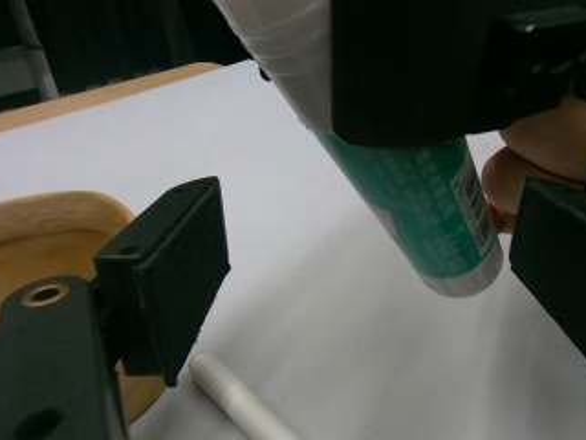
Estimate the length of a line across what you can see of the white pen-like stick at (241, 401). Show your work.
Physical span: about 1.2 cm
Opposite edges: (229, 414), (251, 392)
Span in the image = sqrt((251 - 229)^2 + (414 - 392)^2) = 31 px
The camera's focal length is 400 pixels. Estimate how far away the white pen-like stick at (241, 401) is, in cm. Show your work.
Distance = focal length * physical span / span in the image = 400 * 1.2 / 31 = 15.5 cm
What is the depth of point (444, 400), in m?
0.180
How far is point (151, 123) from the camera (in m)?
0.394
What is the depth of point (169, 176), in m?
0.319
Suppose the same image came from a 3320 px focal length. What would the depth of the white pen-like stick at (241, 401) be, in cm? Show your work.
Distance = focal length * physical span / span in the image = 3320 * 1.2 / 31 = 128.5 cm
